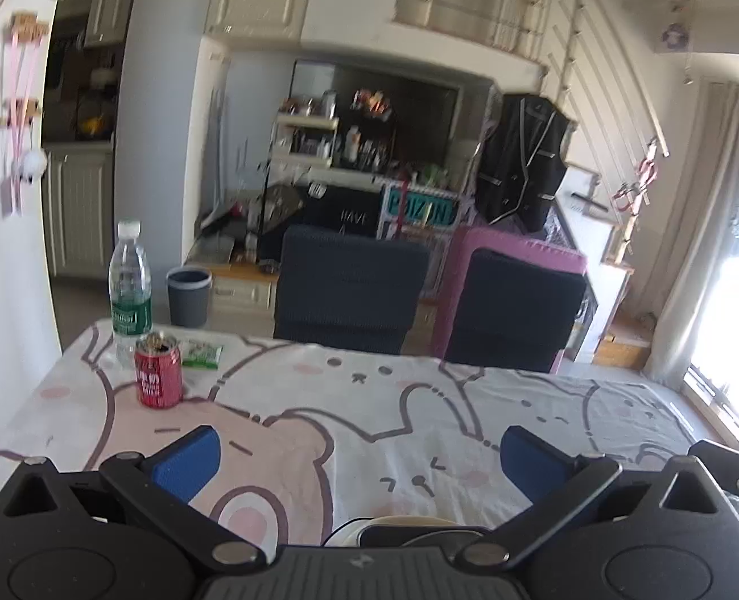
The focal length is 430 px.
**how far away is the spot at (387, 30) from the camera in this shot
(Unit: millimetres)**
1742 millimetres

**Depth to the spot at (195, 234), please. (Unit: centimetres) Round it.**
236 centimetres

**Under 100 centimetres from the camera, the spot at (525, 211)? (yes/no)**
No

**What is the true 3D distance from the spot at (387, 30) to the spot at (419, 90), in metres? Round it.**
0.63 metres

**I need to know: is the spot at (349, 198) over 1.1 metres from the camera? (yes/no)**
Yes

